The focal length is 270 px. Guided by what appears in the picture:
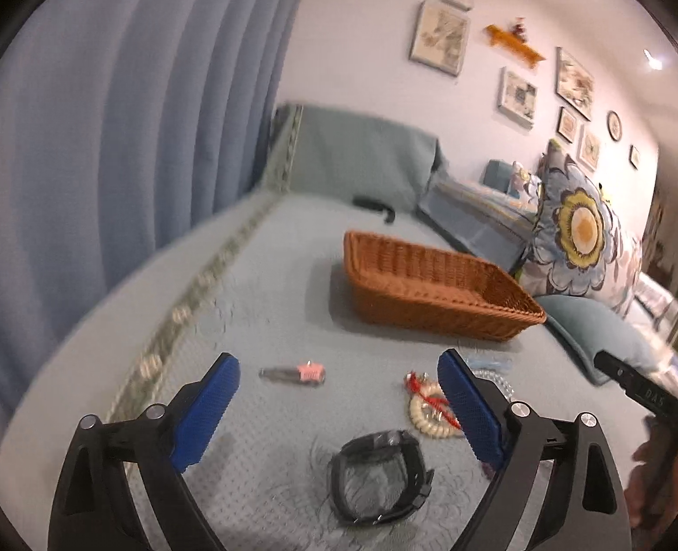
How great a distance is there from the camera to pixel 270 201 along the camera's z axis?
0.894 meters

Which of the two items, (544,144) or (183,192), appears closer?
(183,192)

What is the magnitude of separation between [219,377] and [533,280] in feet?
2.029

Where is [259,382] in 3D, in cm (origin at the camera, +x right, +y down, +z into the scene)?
(-6.7, 9.0, 20.9)

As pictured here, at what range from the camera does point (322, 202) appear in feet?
3.324

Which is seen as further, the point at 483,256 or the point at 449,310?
the point at 483,256

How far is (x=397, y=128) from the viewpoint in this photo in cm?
115.0

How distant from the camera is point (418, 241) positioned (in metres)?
0.763

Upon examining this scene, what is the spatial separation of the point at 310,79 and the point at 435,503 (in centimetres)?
155.3

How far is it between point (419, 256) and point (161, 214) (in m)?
0.582

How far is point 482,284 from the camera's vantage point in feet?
1.454

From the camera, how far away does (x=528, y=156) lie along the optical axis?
132.1 cm

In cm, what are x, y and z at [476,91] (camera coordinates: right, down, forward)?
(79.6, -107.1, 115.6)

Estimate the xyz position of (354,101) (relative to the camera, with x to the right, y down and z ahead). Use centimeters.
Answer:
(7.8, -89.7, 119.5)

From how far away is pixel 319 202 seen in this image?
3.373 feet

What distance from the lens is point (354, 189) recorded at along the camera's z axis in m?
1.186

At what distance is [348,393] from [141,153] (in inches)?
19.91

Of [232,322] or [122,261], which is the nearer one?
[232,322]

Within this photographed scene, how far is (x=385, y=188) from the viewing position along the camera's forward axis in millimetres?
1198

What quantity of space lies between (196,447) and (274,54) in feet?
4.520

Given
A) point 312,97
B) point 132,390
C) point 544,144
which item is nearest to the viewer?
point 132,390

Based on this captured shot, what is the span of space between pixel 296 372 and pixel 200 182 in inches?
26.57

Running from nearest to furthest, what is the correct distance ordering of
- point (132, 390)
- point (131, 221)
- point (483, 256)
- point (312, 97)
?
point (132, 390) < point (131, 221) < point (483, 256) < point (312, 97)
